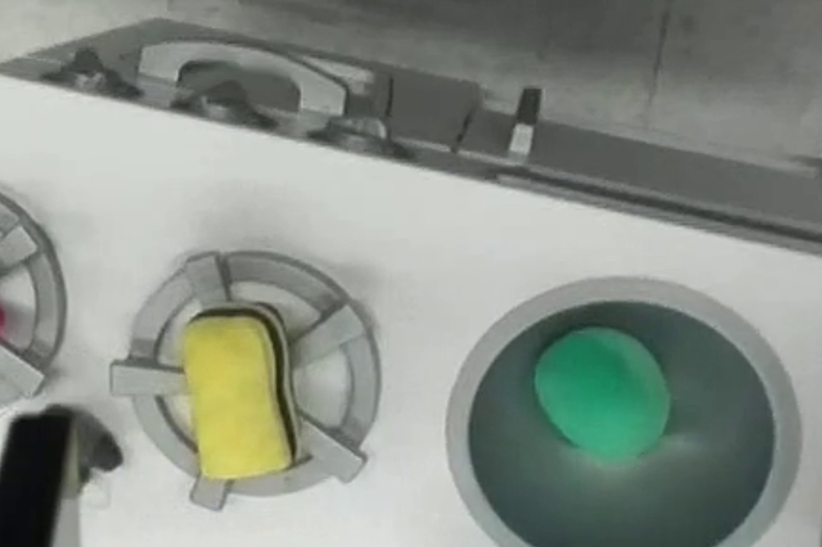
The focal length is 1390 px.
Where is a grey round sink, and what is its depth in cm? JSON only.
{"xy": [705, 479], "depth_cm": 66.9}
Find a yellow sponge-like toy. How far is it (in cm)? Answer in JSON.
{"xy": [235, 398], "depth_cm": 65.9}
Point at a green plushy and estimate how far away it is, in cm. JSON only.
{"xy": [601, 392], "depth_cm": 67.1}
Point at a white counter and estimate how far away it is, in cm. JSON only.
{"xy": [400, 262], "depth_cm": 68.1}
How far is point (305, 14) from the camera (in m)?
1.110
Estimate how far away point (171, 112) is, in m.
0.693
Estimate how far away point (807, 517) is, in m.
0.652
